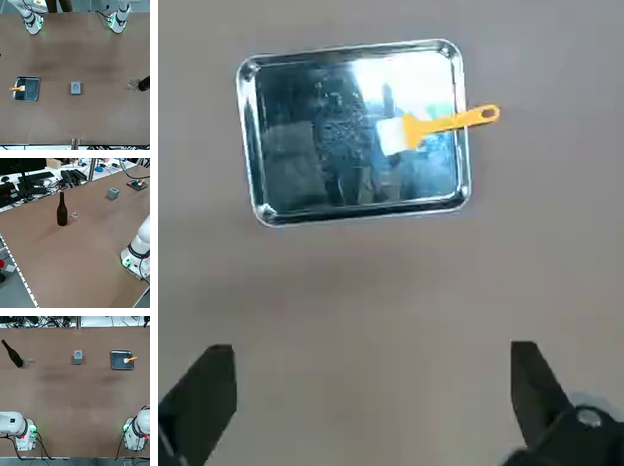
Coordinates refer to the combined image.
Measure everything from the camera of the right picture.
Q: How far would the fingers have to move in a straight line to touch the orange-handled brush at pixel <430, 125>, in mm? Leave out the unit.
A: 431
